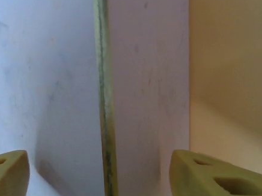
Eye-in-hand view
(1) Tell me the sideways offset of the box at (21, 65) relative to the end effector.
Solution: Close to 3 centimetres to the left.
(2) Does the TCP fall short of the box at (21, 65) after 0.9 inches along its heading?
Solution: no
